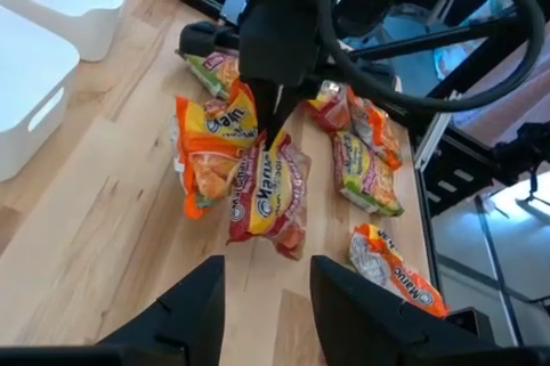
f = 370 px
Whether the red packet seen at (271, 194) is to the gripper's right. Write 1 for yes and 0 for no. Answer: 1
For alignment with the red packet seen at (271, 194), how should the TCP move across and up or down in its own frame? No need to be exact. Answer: The gripper should go 2 centimeters to the right and 5 centimeters down.
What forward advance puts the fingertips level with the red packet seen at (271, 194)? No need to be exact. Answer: 23 centimeters ahead.
